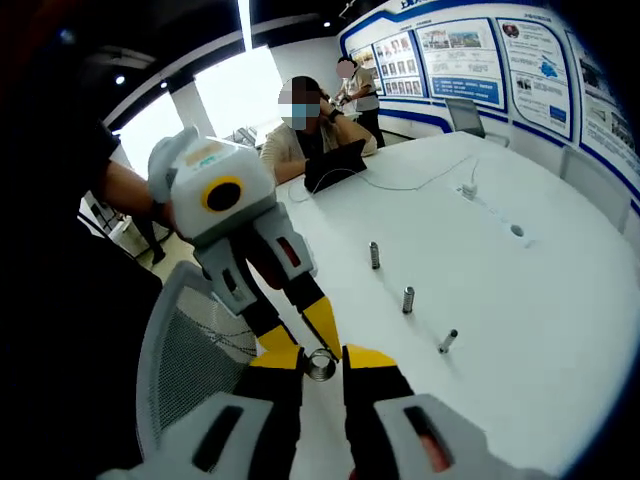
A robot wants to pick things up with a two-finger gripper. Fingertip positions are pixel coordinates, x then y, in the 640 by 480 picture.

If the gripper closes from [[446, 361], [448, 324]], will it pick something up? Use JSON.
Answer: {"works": true}

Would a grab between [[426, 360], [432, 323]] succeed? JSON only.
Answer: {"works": false, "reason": "misses"}

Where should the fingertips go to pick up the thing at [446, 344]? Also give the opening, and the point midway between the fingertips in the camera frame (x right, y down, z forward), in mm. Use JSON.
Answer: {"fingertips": [[427, 343], [467, 341]], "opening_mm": 58, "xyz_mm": [160, 122, 218]}

